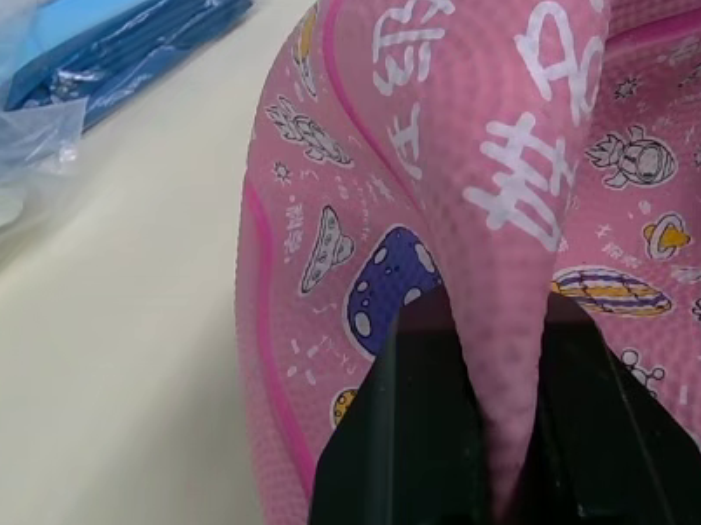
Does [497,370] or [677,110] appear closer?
[497,370]

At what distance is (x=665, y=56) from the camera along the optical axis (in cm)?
11.2

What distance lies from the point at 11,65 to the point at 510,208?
1.466 feet

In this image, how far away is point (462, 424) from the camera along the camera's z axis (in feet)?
0.197

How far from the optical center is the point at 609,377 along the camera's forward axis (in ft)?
0.215

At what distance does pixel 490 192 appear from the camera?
0.207 feet

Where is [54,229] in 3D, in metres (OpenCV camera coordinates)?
(-0.164, -0.019, 0.399)

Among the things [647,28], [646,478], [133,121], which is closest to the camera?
[646,478]

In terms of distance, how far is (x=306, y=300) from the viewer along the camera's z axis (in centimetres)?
13.4

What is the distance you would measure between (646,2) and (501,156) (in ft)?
0.191

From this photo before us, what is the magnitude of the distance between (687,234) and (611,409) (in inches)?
3.12

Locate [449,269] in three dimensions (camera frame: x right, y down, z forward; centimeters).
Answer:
(1.0, 0.1, 6.7)

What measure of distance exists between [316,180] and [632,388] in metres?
0.080

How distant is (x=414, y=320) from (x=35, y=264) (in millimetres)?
356

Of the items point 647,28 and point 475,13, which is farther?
point 647,28

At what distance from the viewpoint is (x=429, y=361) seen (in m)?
0.068

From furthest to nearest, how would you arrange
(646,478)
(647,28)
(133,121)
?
(133,121) > (647,28) > (646,478)

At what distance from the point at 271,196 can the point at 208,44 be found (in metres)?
0.364

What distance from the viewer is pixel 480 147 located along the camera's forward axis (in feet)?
0.211

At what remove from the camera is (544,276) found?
0.212 ft

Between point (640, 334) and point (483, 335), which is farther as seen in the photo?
point (640, 334)

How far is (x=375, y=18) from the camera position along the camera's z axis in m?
0.088

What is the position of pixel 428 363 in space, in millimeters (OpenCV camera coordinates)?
(8, 10, 67)
